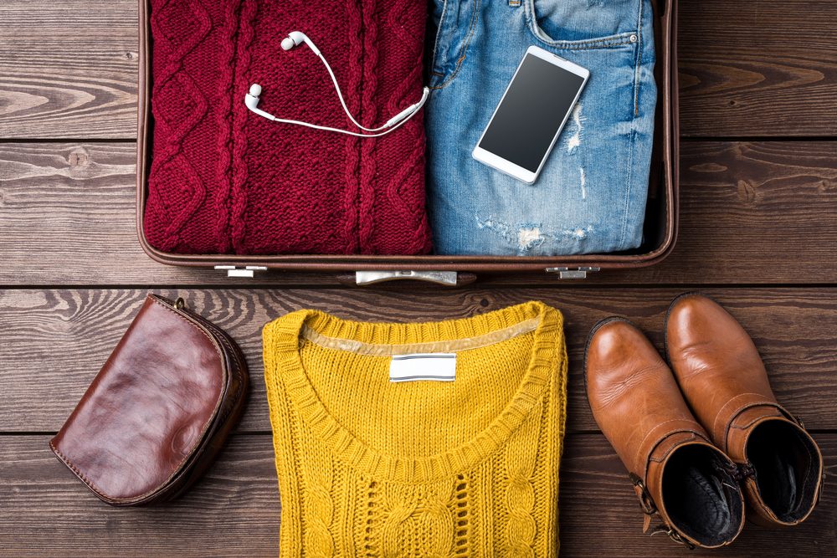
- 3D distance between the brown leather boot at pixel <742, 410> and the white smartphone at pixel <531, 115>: 40 cm.
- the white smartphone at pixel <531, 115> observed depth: 80 cm.
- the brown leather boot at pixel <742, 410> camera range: 81 cm.
